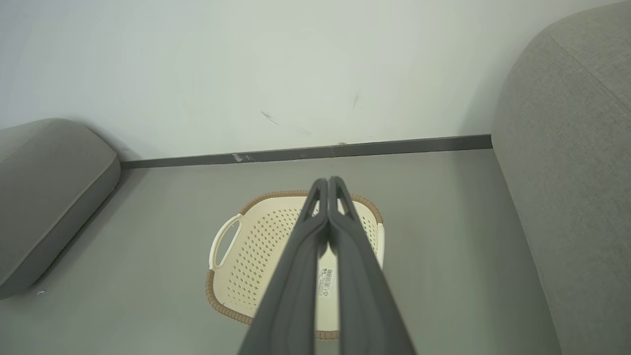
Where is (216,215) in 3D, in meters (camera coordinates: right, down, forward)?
(-0.285, 0.114, 0.706)

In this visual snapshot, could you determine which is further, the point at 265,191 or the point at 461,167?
the point at 265,191

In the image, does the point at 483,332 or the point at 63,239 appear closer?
the point at 483,332

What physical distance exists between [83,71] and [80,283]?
0.624 meters

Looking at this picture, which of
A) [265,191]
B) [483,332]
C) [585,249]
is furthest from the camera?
[265,191]

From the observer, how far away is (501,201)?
1.616 feet

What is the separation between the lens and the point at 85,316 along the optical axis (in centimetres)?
60.0

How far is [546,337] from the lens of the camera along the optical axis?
13.19 inches

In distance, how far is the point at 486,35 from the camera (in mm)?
401

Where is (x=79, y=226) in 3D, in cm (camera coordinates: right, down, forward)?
(-80.4, 16.9, 79.7)

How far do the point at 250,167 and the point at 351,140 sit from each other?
35.2 cm

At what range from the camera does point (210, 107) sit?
2.245 ft

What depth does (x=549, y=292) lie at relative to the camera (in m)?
0.280

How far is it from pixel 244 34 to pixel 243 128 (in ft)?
0.919

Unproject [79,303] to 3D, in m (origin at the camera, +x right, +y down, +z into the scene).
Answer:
(-0.645, 0.349, 0.631)

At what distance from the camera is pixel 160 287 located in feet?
1.953

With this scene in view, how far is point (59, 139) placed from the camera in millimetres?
735

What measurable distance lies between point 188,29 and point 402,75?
46.7cm

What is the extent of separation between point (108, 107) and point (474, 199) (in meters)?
1.101

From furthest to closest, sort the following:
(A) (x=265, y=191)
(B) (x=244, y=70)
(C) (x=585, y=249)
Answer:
1. (A) (x=265, y=191)
2. (B) (x=244, y=70)
3. (C) (x=585, y=249)

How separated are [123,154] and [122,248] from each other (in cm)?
47.1

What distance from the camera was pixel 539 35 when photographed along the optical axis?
34.1 centimetres

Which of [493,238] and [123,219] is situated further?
[123,219]
